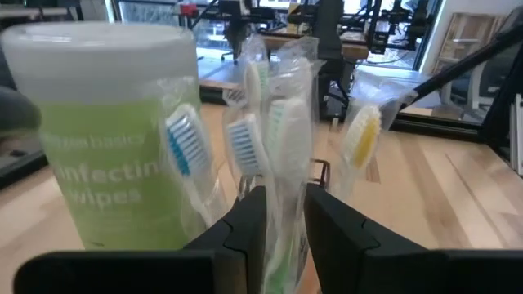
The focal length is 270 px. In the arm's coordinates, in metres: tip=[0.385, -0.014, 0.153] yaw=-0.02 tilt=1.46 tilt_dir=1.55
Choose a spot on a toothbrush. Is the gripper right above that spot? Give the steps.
Toothbrush: pixel (191, 154)
Going straight down, the gripper lands at: (287, 195)
Error right in the picture ~ -0.041 m
Error up in the picture ~ 0.009 m
Picture right, in the arm's axes = (cos(yaw), sin(yaw)) = (cos(-0.02), sin(-0.02)) = (1.000, -0.020)
Picture up, in the arm's axes = (-sin(yaw), cos(yaw)) = (0.020, 1.000)
Move = error right * picture right + error up * picture up = -0.041 * (1.000, -0.020) + 0.009 * (0.020, 1.000) = (-0.041, 0.010) m
New position = tip + move = (0.385, -0.014) + (-0.041, 0.010) = (0.344, -0.004) m
Length of the move = sqrt((-0.041)**2 + 0.010**2) = 0.042 m
Lined up (within 0.02 m)? 0.042 >= 0.02, so no
